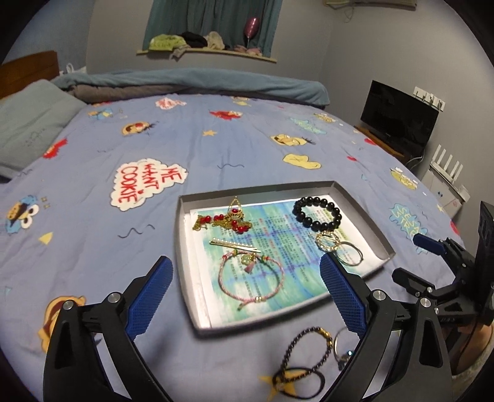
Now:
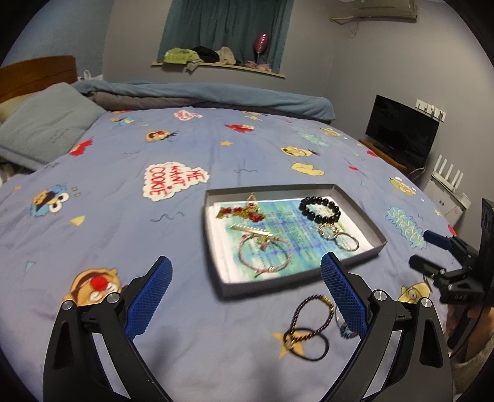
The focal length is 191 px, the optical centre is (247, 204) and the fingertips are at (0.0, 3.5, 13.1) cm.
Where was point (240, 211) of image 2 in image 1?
[222, 220]
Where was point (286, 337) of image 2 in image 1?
[277, 379]
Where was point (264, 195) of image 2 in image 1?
[250, 198]
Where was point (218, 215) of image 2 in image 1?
[194, 226]
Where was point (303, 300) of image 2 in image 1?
[297, 334]
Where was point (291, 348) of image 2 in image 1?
[282, 389]
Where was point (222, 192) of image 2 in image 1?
[198, 198]
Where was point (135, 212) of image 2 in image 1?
[102, 226]
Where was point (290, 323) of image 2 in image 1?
[281, 363]
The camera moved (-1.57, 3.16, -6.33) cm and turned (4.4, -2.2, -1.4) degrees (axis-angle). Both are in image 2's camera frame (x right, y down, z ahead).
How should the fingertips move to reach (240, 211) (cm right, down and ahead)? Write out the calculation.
Same point in image 1: (222, 220)
Lens distortion: small
With the camera's turn undone = (222, 220) rotated by (-4.4, 2.2, 1.4) degrees = (229, 234)
Disparity in y = 234 - 211 = 23 px
Pixels from centre = 234 - 204 = 30 px
Depth = (focal length * move down - pixels from centre * move ahead) / disparity = (191 * 3.16 - 30 * (-6.33)) / 23 = (603.56 - (-189.9)) / 23 = 793.46 / 23 = 34.5 cm
Right of the camera ~ -1.1 cm
Down from the camera ~ 1.3 cm
From the fingertips = (right, down, depth) - fingertips = (-1.1, 1.3, 34.5) - (0.0, 3.5, 13.1) = (-1.1, -2.2, 21.4) cm
Between the fingers? no
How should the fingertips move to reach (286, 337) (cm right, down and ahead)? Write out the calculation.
Same point in image 1: (277, 379)
Lens distortion: too large to triangulate
Depth ~ 17.7 cm
Right of the camera ~ 4.6 cm
Down from the camera ~ 15.3 cm
From the fingertips = (right, down, depth) - fingertips = (4.6, 15.3, 17.7) - (0.0, 3.5, 13.1) = (4.6, 11.8, 4.6) cm
Between the fingers? no
